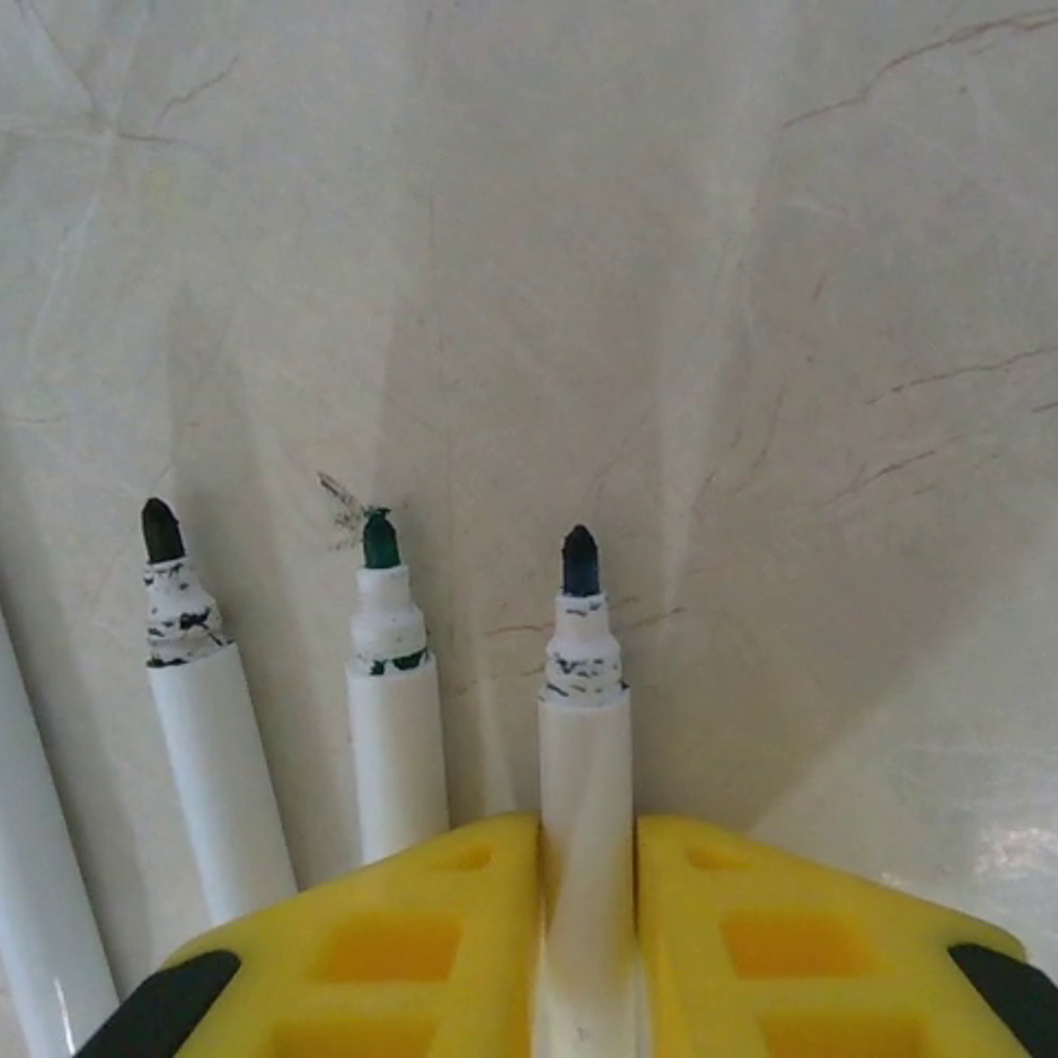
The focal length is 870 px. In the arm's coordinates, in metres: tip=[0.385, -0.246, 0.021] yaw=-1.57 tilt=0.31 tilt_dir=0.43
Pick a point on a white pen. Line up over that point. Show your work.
White pen: at (587, 684)
Going straight down, the gripper lands at: (590, 859)
Error right in the picture: about 0.001 m
Error up in the picture: about 0.023 m
Picture right, in the arm's axes = (cos(yaw), sin(yaw)) = (cos(-1.57), sin(-1.57)) = (0.001, -1.000)
Picture up, in the arm's axes = (-sin(yaw), cos(yaw)) = (1.000, 0.001)
Move = error right * picture right + error up * picture up = 0.001 * (0.001, -1.000) + 0.023 * (1.000, 0.001) = (0.023, -0.001) m
Goal = tip + move = (0.385, -0.246) + (0.023, -0.001) = (0.408, -0.247) m
Distance to move = sqrt(0.023^2 + (-0.001)^2) = 0.023 m
Already lined up (within 0.02 m)? 0.023 >= 0.02, so no
